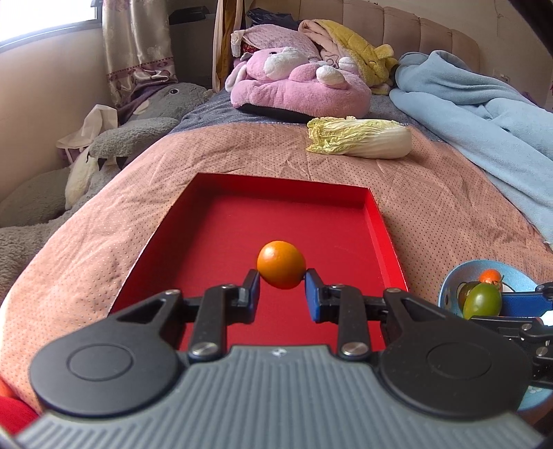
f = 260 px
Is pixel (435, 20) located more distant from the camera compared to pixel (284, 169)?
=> Yes
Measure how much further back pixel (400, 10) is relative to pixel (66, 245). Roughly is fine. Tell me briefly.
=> Pixel (400, 10) is farther by 42 in.
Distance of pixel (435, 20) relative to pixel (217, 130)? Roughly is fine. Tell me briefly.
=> My estimate is 83 in.
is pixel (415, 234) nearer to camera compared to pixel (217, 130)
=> Yes
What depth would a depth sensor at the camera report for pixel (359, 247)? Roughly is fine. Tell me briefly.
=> Maybe 11 in.
